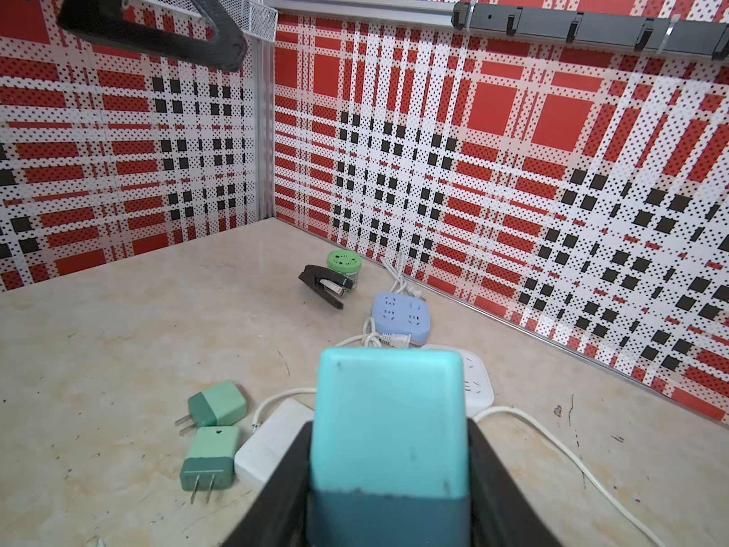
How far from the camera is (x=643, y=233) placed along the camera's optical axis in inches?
18.34

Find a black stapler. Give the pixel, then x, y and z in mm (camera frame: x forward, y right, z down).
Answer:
(323,284), at (560, -72, 18)

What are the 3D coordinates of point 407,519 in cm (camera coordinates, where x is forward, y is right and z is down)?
(7.4, 1.1, 5.5)

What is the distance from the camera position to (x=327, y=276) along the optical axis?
551mm

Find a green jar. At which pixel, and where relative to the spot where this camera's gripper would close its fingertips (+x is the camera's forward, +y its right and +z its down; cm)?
(342, 262), offset (49.0, -4.4, -6.8)

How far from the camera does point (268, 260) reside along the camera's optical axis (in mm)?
655

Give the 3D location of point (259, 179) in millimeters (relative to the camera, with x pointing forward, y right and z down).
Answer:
(834, -277, -237)

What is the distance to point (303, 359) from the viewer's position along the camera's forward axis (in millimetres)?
441

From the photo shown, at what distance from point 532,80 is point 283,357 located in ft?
1.828

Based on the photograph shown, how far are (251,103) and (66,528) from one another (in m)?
0.754

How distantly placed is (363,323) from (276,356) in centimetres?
15.2

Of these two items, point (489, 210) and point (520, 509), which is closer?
point (520, 509)

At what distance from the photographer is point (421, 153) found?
620 millimetres

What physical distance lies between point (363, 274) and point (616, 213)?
1.523 ft

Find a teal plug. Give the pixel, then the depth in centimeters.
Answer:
(390, 422), 7.9 centimeters

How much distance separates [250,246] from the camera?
69.4 centimetres

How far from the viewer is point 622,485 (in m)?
0.343

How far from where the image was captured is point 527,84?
18.85 inches

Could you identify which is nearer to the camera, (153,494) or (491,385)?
(153,494)
